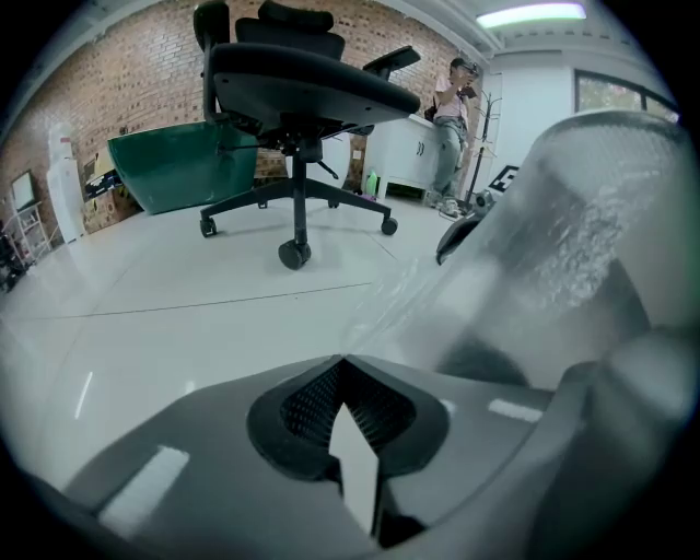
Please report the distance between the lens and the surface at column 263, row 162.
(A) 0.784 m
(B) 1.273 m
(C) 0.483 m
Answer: B
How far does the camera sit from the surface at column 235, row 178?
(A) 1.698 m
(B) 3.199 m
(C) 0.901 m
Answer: C
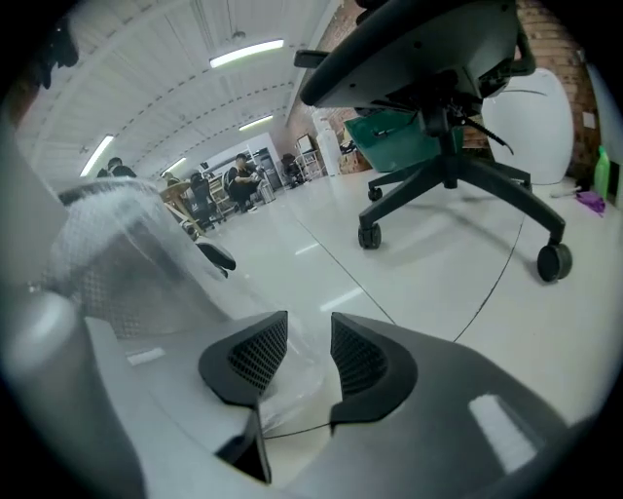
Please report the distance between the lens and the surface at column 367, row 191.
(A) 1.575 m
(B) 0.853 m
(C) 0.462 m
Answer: B
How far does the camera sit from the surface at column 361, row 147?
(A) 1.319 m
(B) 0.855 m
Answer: A
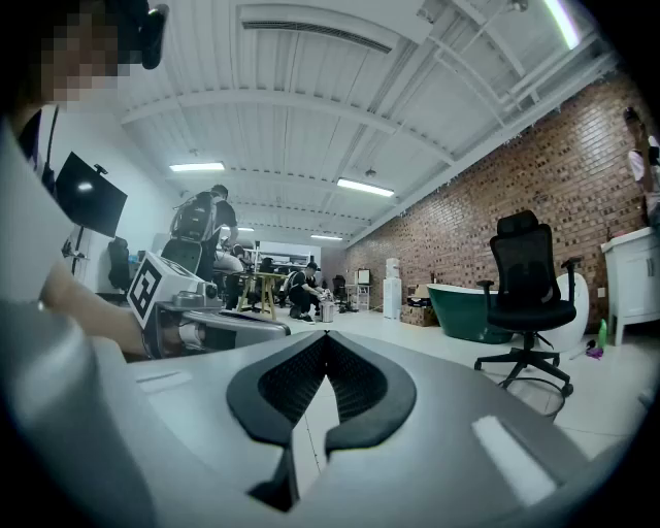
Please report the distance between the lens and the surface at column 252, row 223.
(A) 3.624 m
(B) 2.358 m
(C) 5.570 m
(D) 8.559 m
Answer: C
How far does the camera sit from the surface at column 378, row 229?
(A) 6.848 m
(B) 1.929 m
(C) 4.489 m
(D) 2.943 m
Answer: C
